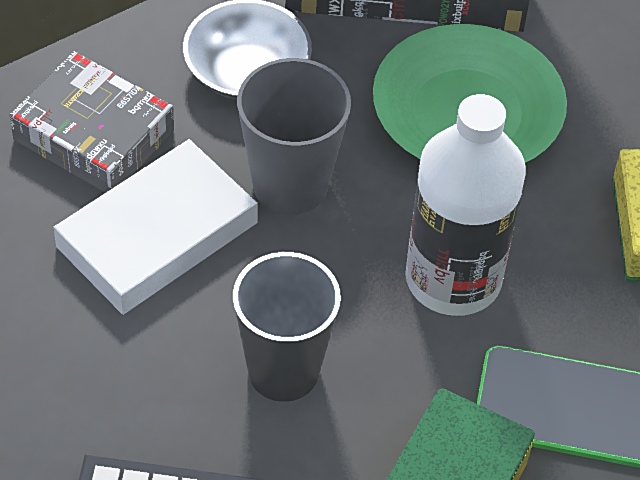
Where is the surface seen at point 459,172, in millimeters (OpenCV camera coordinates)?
(89, -43, 1158)

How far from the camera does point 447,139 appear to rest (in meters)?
1.165

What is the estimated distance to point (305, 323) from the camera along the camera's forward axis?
48.14 inches

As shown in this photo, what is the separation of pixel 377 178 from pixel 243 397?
21.2 centimetres

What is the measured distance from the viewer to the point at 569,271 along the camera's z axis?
1293mm

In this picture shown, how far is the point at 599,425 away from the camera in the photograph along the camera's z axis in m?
1.210

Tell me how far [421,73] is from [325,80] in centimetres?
13.4

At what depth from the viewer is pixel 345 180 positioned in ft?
4.375

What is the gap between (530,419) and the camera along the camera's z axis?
1.211m

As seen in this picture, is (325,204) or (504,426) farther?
(325,204)

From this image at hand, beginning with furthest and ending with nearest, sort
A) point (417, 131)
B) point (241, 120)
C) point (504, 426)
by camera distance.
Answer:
point (417, 131) > point (241, 120) > point (504, 426)

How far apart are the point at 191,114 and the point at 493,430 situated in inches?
14.18

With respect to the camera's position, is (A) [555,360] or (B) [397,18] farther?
(B) [397,18]

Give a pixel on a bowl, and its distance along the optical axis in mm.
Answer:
(241, 42), 1402 mm

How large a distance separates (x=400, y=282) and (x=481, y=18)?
0.834ft

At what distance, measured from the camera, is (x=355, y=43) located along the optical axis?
141.3 centimetres

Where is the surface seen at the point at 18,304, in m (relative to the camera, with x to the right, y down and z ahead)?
(-0.210, 0.045, 1.259)

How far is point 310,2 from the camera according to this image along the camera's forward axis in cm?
141.9
